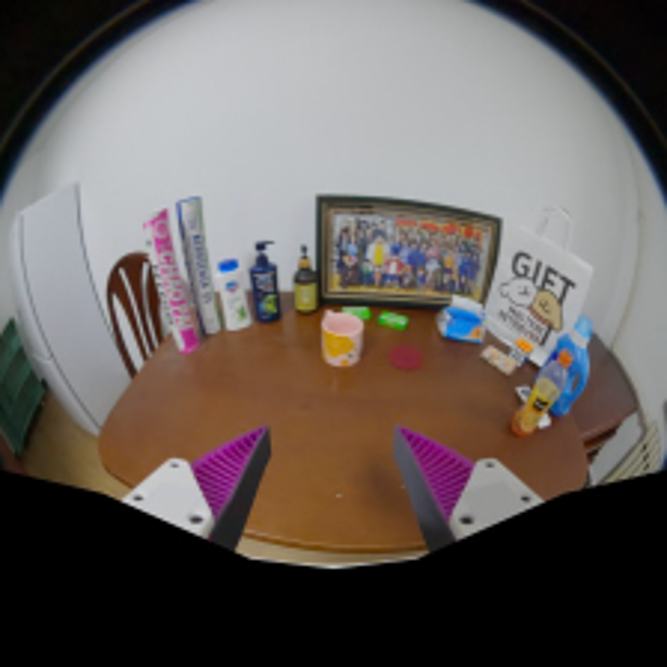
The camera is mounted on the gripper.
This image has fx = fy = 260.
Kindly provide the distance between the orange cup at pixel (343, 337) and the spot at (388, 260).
~35.9 cm
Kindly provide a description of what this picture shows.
The picture shows a fisheye view of a brown wooden table against a white wall, holding a mug, several bottles, a framed group picture, a bag and other items, with two gripper fingers in the foreground.
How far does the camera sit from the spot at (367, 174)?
~70.3 cm
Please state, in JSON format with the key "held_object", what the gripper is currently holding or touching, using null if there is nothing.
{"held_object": null}
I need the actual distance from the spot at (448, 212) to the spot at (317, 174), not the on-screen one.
~42.8 cm
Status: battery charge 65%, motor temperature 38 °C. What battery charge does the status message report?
65%
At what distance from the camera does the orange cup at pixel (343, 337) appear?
~56.5 cm
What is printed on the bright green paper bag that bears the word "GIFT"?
The bag bearing the word "GIFT" is white rather than bright green, and it shows cartoon characters with further text beneath them.
